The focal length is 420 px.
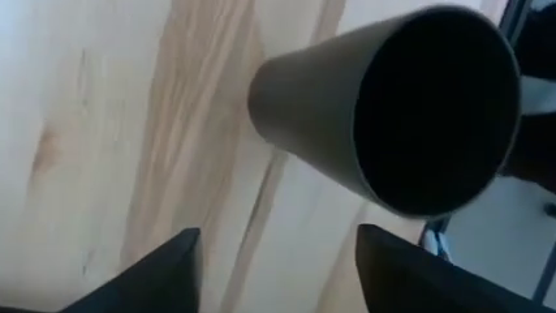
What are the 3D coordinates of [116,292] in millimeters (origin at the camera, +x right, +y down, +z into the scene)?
(-27, 22, 66)

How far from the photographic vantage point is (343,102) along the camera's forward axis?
0.488ft

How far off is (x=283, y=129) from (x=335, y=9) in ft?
0.35

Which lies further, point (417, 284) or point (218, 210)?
point (218, 210)

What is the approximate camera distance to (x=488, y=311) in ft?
0.21

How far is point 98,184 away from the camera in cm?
23.3

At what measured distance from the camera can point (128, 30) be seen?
22.6 cm

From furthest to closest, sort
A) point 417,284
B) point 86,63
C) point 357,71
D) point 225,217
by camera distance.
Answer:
point 225,217, point 86,63, point 357,71, point 417,284

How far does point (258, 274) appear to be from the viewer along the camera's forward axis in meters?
0.29

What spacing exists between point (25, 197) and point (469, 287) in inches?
8.84

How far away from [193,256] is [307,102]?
10.3 cm

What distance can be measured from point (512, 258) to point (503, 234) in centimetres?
10.8

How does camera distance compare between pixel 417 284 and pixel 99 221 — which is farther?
pixel 99 221

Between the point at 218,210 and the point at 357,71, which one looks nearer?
the point at 357,71

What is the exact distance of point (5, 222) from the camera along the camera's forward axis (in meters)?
0.22

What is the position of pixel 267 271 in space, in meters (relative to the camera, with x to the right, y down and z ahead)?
(-0.008, 0.079, 0.288)

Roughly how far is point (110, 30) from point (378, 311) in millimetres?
199

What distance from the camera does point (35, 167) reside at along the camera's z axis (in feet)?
0.72

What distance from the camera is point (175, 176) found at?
25.1cm

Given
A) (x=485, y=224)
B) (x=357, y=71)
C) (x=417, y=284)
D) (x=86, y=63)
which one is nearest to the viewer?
(x=417, y=284)

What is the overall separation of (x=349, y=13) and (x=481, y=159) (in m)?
0.14

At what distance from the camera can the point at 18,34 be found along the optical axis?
0.671 ft

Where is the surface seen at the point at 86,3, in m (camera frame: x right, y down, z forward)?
(-0.101, -0.081, 0.215)
